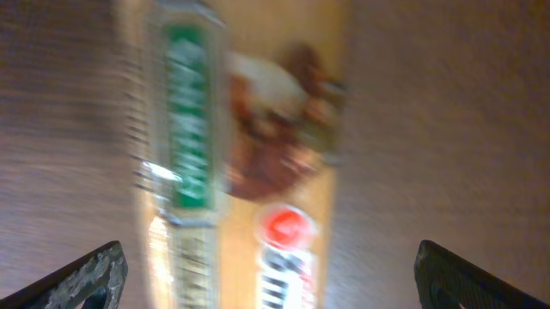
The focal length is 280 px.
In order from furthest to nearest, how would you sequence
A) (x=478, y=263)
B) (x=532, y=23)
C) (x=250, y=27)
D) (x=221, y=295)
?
(x=478, y=263) → (x=532, y=23) → (x=221, y=295) → (x=250, y=27)

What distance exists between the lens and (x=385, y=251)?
15.6 cm

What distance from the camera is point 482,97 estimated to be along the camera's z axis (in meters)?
0.144

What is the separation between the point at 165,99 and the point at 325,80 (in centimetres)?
5.7

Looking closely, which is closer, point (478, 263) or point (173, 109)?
point (173, 109)

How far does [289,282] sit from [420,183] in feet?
0.291

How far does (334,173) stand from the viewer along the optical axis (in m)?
0.141

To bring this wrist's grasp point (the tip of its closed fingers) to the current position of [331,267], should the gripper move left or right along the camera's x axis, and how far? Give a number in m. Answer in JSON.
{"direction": "right", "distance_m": 0.033}

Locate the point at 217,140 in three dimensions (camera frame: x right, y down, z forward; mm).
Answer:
(-20, -5, 101)

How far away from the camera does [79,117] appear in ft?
0.388

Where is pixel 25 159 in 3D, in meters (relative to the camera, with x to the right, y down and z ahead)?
(-0.106, 0.002, 0.119)

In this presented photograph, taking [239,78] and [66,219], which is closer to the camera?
[239,78]

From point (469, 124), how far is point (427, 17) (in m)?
0.060

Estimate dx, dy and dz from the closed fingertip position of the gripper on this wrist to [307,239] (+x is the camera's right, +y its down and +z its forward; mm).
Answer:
(14, 0, 18)

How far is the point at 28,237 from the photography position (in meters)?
0.126

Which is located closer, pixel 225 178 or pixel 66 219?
pixel 225 178

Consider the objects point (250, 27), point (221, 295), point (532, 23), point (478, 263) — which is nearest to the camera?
point (250, 27)

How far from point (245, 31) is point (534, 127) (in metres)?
0.167

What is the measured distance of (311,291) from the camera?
0.119 meters

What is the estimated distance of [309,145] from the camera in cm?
10.4

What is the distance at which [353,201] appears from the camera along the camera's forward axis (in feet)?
0.479

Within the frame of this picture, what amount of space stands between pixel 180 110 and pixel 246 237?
2.14 inches

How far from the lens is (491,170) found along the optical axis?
154 mm

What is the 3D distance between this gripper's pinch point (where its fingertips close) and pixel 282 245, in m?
0.018

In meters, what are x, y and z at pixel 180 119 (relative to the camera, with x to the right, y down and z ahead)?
(-0.033, -0.012, 0.099)

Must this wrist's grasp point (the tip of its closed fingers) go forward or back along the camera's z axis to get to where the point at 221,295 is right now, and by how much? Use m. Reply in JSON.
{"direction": "forward", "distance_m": 0.021}

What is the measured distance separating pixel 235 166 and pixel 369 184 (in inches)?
3.07
